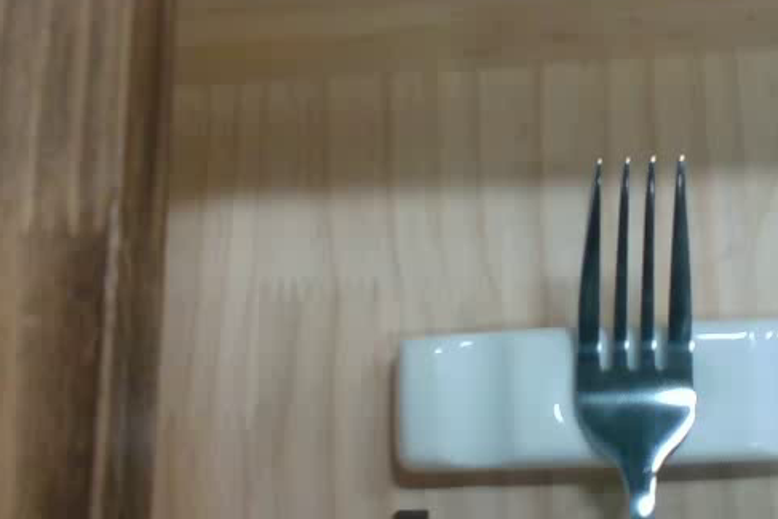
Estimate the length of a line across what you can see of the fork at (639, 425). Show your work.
True size ≈ 2.6 cm
Edge pixels: (580, 425), (692, 425)
Apparent size = 692 - 580 = 112 px
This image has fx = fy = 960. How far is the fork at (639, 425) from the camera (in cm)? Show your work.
Depth = focal length * true size / apparent size = 960 * 2.6 / 112 = 22.3 cm
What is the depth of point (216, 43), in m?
0.249
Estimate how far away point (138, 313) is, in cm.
14.2
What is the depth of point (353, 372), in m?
0.248
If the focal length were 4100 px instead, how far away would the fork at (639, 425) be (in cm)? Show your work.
Depth = focal length * true size / apparent size = 4100 * 2.6 / 112 = 95.2 cm
